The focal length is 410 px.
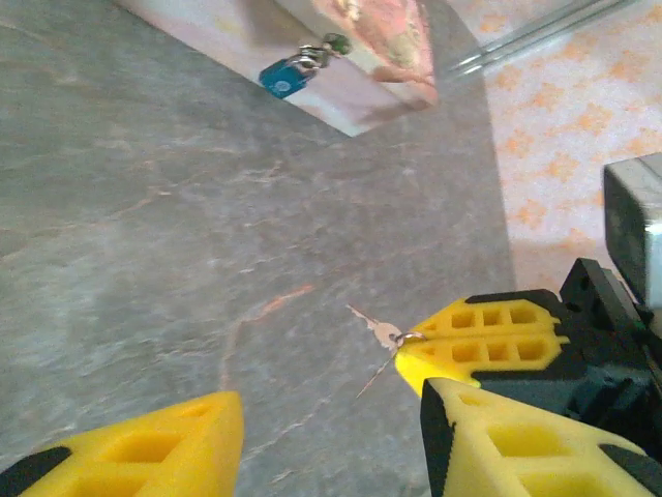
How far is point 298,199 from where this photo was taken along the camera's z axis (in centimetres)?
31.9

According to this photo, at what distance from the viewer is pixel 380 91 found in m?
0.314

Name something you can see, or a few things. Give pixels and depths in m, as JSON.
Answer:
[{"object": "small blue padlock", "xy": [284, 76], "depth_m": 0.282}]

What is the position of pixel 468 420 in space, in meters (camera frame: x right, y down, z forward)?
(0.024, 0.029, 0.070)

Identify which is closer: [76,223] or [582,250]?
[76,223]

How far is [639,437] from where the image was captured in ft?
0.466

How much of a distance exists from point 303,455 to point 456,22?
0.740 metres

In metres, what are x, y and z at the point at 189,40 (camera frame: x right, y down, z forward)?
(-0.087, -0.133, 0.258)

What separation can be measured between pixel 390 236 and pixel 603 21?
646mm

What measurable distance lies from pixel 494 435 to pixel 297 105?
1.009ft

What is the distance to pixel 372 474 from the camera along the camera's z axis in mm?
330

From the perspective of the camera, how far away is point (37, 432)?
170 mm

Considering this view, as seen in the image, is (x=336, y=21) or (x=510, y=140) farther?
(x=510, y=140)

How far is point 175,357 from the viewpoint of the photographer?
22.1cm

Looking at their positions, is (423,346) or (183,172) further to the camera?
(183,172)

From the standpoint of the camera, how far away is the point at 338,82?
301mm

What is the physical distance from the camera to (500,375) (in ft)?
0.492

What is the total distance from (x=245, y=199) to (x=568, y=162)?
2.201 ft
